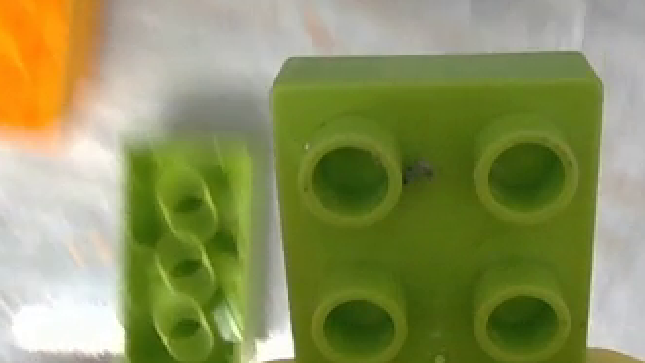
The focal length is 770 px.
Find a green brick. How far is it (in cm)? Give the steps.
Location: (440, 177)
Edge pixels: (293, 316), (587, 316)
Apparent span = 587 − 293 = 294 px
Actual span ≈ 3.0 cm
Distance = focal length × actual span ÷ apparent span = 770 × 3.0 ÷ 294 = 7.9 cm
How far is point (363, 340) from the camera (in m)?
0.077
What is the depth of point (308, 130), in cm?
7.1
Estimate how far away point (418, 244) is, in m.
0.075
